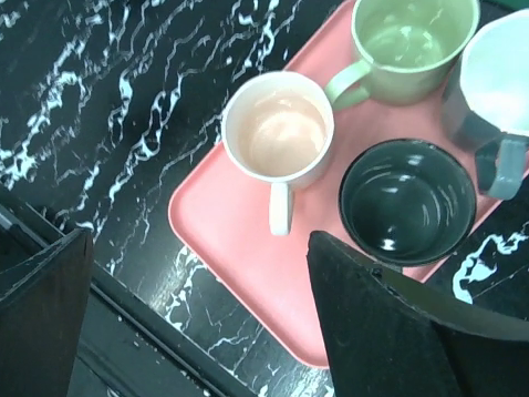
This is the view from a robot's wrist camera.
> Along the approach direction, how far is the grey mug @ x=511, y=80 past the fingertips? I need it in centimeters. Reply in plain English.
It's 15 cm.
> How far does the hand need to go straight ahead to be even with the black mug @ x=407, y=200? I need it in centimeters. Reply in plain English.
Close to 14 cm.
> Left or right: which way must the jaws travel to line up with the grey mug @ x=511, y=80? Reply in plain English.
My answer: right.
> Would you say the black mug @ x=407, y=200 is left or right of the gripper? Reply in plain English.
That's right.
